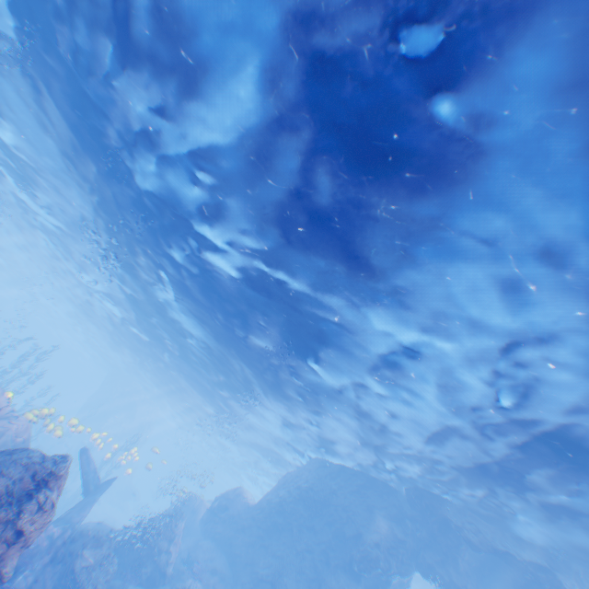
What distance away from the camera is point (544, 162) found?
17.4 feet

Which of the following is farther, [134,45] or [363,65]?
[134,45]

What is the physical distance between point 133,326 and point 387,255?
2573 centimetres

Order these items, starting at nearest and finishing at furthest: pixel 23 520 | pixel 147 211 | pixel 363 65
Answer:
pixel 363 65 → pixel 23 520 → pixel 147 211

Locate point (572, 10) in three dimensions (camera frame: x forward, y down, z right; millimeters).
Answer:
(4164, -4014, 3936)

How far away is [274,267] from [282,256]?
0.79 meters

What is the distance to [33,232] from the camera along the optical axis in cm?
2525

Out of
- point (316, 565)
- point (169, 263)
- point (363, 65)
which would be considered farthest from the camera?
point (316, 565)

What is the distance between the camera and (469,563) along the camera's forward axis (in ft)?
50.4

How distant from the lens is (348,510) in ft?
59.6

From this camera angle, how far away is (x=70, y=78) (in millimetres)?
10641

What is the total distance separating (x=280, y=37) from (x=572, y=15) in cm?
500

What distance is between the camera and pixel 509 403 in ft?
30.2

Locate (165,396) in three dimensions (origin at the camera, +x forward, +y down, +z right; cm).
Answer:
(4078, 1408, -1791)

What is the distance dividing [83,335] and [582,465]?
55682 mm

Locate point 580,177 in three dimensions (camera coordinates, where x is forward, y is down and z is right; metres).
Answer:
(5.18, -2.07, 5.03)

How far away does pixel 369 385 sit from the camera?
498 inches

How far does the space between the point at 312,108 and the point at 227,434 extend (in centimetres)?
3573

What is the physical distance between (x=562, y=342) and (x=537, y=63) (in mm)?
6051

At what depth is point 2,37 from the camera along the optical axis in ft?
36.8

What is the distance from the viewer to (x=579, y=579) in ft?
40.6

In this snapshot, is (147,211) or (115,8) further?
(147,211)
